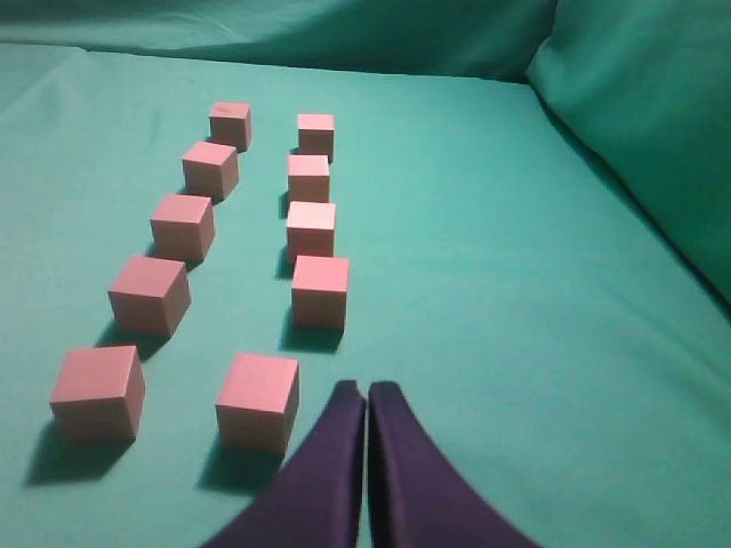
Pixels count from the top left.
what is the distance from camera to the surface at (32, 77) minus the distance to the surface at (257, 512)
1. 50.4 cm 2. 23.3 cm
1. 50.4 cm
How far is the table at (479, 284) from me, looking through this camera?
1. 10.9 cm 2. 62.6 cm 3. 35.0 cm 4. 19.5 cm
3. 35.0 cm
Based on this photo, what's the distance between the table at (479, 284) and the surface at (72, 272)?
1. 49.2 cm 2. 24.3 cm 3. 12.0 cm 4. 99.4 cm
2. 24.3 cm
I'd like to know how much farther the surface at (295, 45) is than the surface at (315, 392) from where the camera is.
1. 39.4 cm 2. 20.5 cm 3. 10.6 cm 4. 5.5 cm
1. 39.4 cm
